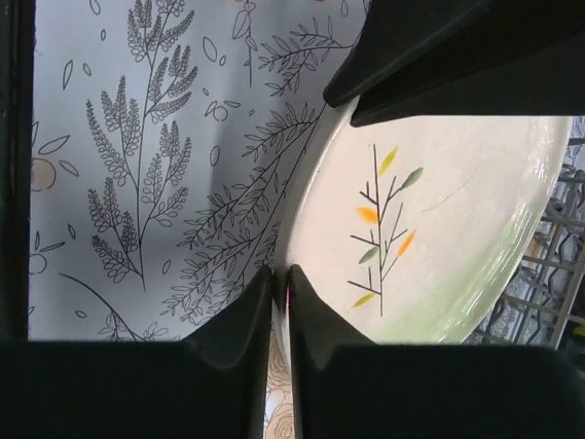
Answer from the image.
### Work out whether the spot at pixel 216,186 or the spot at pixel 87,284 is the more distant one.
The spot at pixel 216,186

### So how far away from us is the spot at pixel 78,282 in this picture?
13.8 cm

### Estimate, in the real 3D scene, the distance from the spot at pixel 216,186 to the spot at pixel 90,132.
5.0 cm

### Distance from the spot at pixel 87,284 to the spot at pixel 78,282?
0.3 cm

